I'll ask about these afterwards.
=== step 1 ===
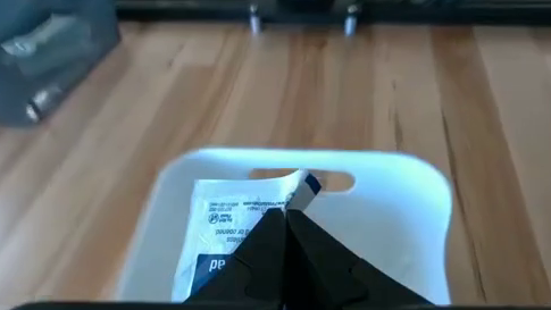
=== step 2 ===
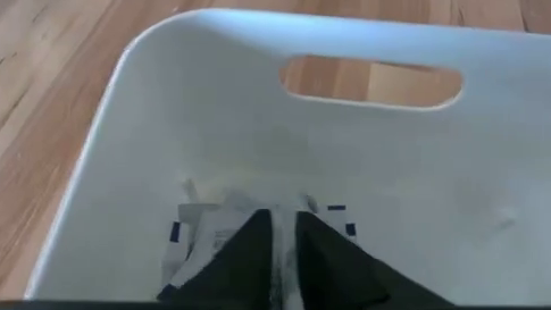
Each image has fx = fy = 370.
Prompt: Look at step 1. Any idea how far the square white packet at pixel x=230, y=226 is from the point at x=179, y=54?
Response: 34.5cm

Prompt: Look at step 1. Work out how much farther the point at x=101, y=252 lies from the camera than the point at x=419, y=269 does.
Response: 3.8cm

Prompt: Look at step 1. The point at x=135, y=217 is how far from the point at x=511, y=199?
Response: 26.3cm

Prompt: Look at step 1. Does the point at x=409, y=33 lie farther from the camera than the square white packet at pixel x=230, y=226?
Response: yes

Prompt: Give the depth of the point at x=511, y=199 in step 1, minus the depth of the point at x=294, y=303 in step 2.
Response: 14.0cm

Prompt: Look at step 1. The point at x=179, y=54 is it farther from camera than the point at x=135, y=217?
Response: yes

